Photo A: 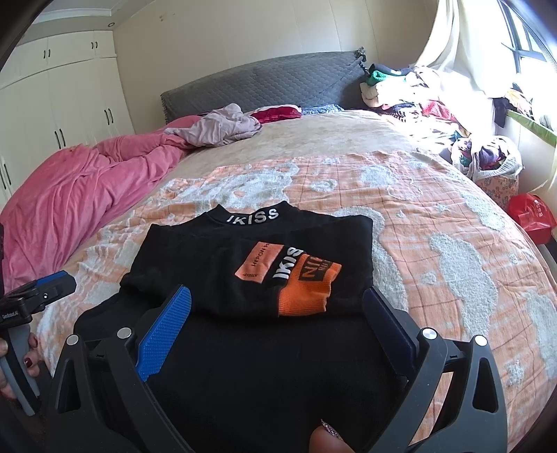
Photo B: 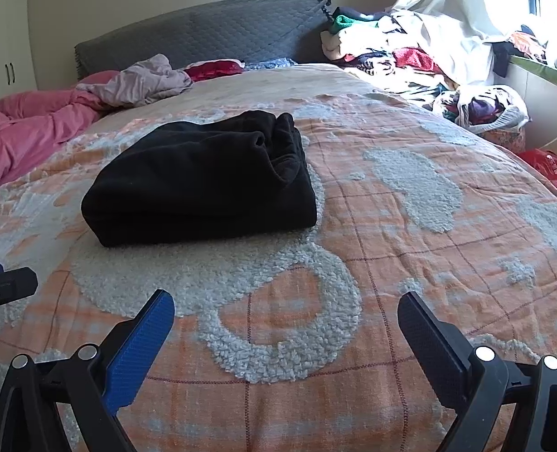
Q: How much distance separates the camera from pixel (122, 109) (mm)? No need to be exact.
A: 1094mm.
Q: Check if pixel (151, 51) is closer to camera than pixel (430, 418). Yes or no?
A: No.
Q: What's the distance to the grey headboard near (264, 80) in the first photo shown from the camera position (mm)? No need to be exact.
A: 1679mm.
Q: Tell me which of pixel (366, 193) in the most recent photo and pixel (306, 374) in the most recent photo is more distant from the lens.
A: Pixel (366, 193) in the most recent photo.
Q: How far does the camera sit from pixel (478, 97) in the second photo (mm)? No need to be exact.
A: 1054mm.
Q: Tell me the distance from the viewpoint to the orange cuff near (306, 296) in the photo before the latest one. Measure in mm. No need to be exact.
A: 212mm.
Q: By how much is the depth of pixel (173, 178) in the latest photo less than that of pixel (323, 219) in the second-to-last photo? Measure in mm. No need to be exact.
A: 132mm.
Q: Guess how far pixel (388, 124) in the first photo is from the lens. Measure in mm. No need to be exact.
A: 953mm.
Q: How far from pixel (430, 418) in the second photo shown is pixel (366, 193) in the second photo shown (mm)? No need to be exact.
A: 194mm.
